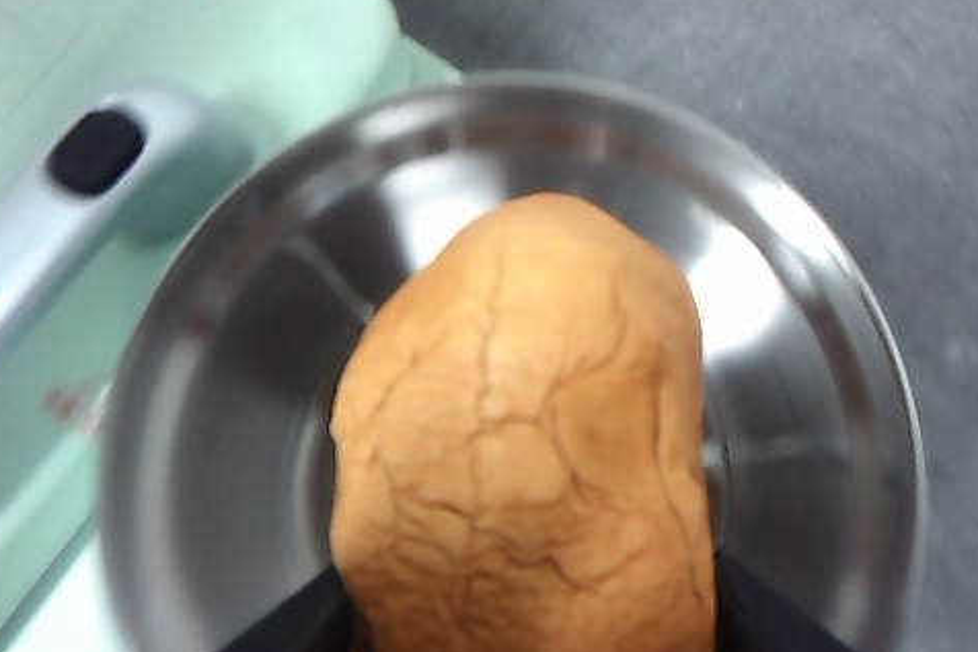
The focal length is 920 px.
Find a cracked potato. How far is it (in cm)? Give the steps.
Pixel: (527, 529)
Edges: (331, 539), (708, 521)
Apparent span = sqrt((708 - 331)^2 + (539 - 521)^2) = 377 px
Real span: about 4.5 cm
Distance from the camera = focal length * real span / apparent span = 920 * 4.5 / 377 = 11.0 cm
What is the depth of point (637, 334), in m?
0.111
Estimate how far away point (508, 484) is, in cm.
10.4
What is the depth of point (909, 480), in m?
0.170
